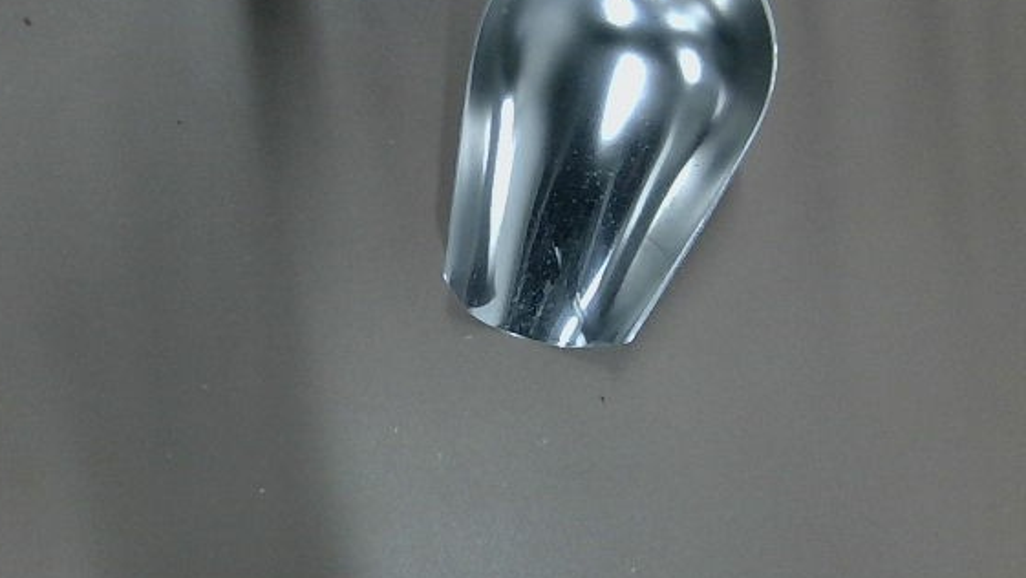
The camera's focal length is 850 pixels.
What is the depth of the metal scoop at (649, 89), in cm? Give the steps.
Actual span ≈ 10.0 cm
Edges: (474, 42), (764, 120)
Span in pixels = √((764 − 474)² + (120 − 42)²) = 300 px
Depth = focal length × actual span ÷ span in pixels = 850 × 10.0 ÷ 300 = 28.3 cm
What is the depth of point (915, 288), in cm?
31.9
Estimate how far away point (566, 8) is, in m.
0.281
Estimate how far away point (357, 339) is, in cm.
31.4
